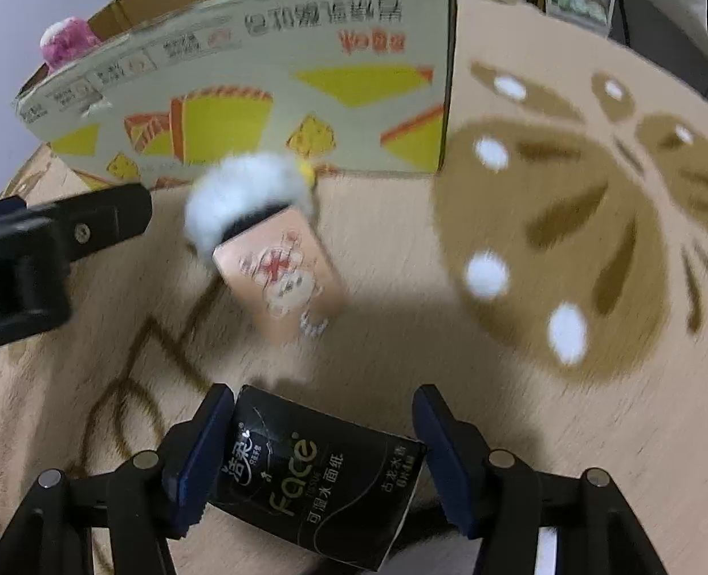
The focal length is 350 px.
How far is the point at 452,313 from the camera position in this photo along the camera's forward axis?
0.148m

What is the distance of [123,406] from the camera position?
0.142 metres

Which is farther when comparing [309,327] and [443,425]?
[309,327]

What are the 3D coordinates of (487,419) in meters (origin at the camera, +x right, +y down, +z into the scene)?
(0.055, 0.052, 0.128)

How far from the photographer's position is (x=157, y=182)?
0.196 metres

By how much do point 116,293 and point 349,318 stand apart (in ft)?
0.453

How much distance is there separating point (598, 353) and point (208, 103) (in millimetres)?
213

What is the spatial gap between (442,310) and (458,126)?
11.7 centimetres

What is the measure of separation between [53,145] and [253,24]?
0.533 feet

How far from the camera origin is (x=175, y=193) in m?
0.199

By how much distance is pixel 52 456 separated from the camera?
0.423ft

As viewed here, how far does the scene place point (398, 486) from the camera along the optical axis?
0.091m

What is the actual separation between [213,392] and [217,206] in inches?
3.03

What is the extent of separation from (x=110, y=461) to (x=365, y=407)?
0.132m

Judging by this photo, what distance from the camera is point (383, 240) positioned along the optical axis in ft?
0.546

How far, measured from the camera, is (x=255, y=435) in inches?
3.94

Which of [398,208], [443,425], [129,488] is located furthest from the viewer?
[398,208]

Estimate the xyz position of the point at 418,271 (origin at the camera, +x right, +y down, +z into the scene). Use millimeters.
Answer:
(29, -7, 158)

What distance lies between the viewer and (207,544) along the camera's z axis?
0.112 metres

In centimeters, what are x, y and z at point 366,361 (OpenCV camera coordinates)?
(0.5, 3.0, 14.4)

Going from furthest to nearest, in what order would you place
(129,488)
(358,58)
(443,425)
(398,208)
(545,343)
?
(398,208) > (545,343) > (358,58) > (443,425) > (129,488)

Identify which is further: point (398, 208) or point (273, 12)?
point (398, 208)
